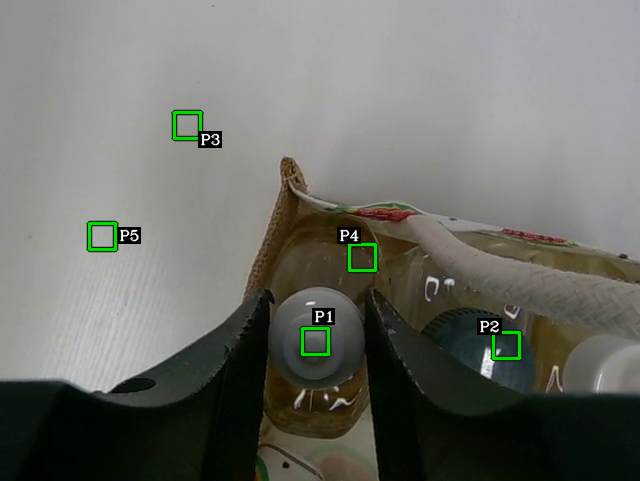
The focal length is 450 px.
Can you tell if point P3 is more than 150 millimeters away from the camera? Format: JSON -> {"result": true}
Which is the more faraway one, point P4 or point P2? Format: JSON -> {"result": "point P4"}
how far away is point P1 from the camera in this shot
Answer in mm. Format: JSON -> {"result_mm": 126}
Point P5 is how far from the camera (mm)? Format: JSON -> {"result_mm": 328}
